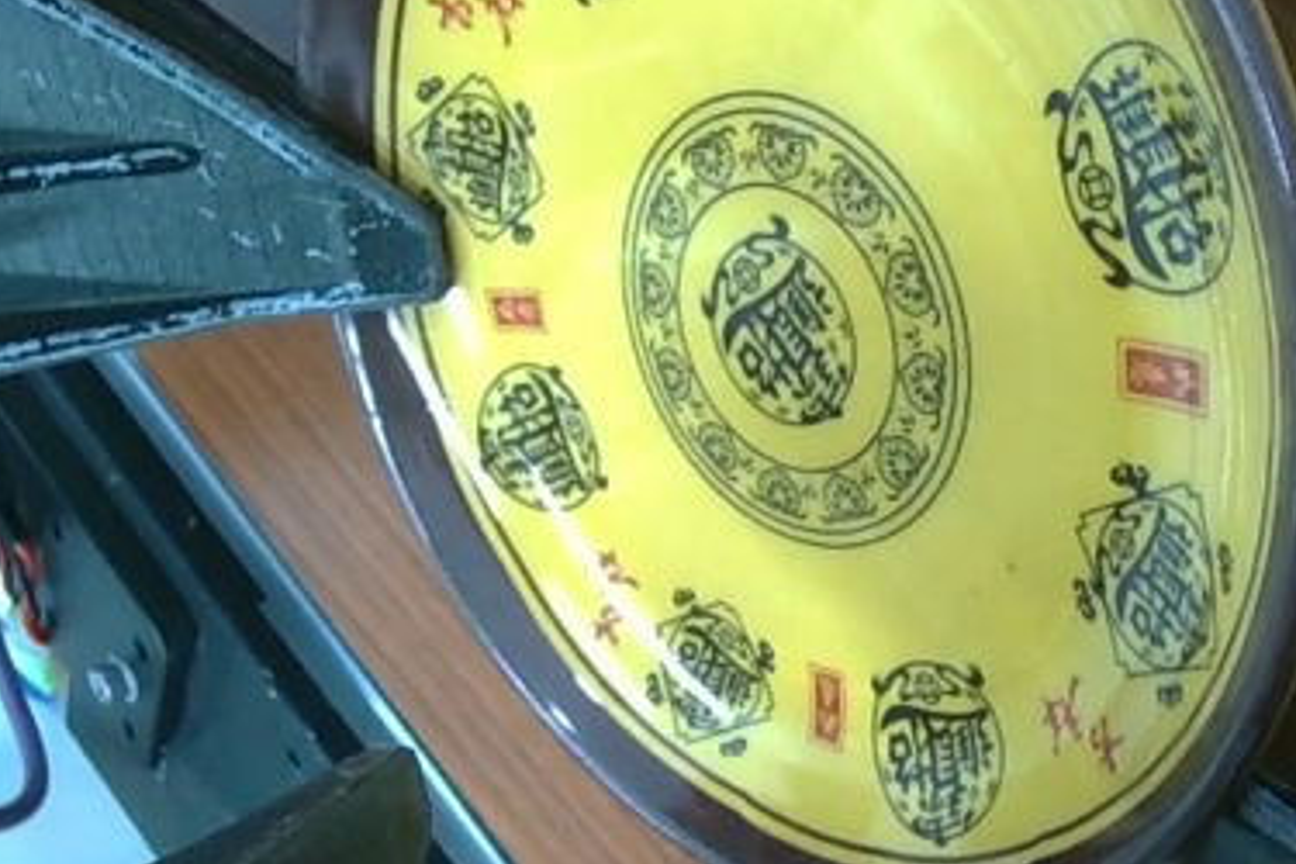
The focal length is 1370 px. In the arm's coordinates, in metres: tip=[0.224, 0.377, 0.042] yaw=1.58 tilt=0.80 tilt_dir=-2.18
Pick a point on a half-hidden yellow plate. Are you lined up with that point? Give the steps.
Half-hidden yellow plate: at (862, 426)
Spot straight below the gripper: (905, 702)
Gap right in the image ≈ -0.009 m
Gap up in the image ≈ 0.032 m
Image right, in the arm's axes = (cos(yaw), sin(yaw)) = (cos(1.58), sin(1.58)) = (-0.009, 1.000)
Image up, in the arm's axes = (-sin(yaw), cos(yaw)) = (-1.000, -0.009)
Move = gap right × image right + gap up × image up = -0.009 × (-0.009, 1.000) + 0.032 × (-1.000, -0.009) = (-0.032, -0.009) m
Target = tip + move = (0.224, 0.377) + (-0.032, -0.009) = (0.192, 0.368) m
Length of the move = √((-0.032)² + (-0.009)²) = 0.033 m
Lined up (within 0.02 m)? 0.033 ≥ 0.02, so no
